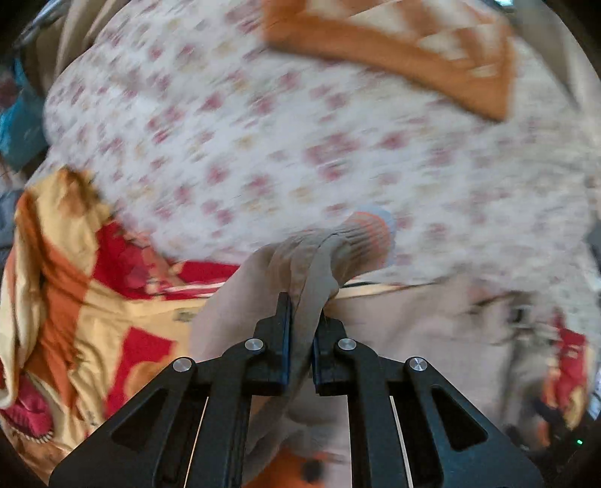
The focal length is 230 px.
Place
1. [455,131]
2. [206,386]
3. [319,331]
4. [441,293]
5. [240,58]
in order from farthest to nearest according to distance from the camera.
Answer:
1. [441,293]
2. [455,131]
3. [240,58]
4. [319,331]
5. [206,386]

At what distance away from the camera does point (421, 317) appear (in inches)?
11.35

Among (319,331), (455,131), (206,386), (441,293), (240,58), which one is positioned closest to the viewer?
(206,386)

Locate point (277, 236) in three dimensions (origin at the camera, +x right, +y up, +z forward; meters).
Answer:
(-0.028, 0.014, 0.317)

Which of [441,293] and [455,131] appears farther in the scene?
[441,293]

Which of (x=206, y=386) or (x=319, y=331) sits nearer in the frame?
(x=206, y=386)

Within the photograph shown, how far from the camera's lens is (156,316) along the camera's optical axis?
0.280 metres

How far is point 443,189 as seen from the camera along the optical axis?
0.953 feet

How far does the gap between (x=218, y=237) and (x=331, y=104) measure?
0.796ft

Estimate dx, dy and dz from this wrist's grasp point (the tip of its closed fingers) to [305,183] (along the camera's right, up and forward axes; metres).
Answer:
(0.010, 0.118, 0.165)

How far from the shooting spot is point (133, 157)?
0.279 metres

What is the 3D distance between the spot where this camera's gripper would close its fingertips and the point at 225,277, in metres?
0.221

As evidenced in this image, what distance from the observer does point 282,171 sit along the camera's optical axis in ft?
0.963

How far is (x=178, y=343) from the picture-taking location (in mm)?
254

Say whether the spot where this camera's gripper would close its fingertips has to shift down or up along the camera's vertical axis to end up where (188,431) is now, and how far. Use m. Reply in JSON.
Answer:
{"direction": "down", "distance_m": 0.022}

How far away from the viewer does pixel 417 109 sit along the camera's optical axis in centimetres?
25.0

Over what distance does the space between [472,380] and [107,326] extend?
0.539 m

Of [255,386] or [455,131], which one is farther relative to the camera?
[455,131]

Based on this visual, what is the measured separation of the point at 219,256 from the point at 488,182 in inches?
18.33

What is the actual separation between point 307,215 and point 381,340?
193 mm

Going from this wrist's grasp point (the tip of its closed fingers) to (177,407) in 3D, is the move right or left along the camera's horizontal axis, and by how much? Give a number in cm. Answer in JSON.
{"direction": "left", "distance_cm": 3.4}

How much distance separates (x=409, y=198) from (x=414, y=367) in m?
0.283

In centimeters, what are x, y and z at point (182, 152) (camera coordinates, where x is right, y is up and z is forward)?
(-16.7, 13.6, 28.7)

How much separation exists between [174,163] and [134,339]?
26.2cm

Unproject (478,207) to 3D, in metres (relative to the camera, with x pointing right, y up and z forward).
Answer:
(0.303, 0.065, 0.298)

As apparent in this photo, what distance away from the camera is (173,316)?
286 mm

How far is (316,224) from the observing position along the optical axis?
0.309 metres
